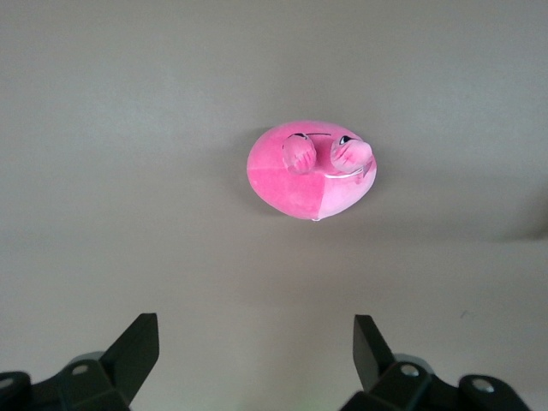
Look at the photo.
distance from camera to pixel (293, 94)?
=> 54.5 centimeters
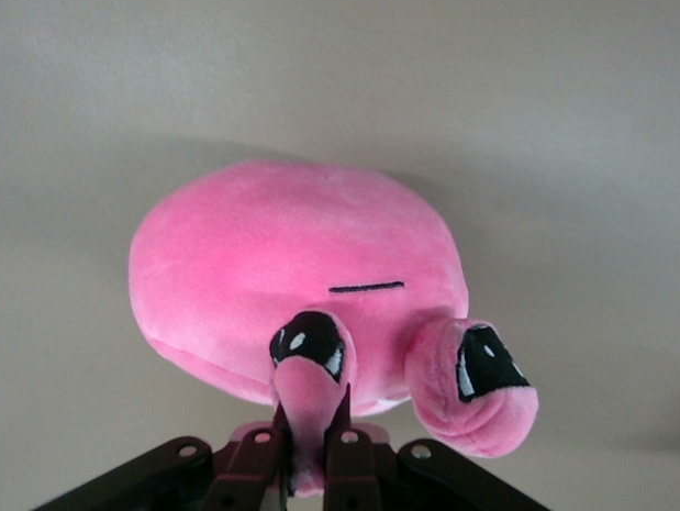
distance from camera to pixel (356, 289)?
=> 23.6 centimeters
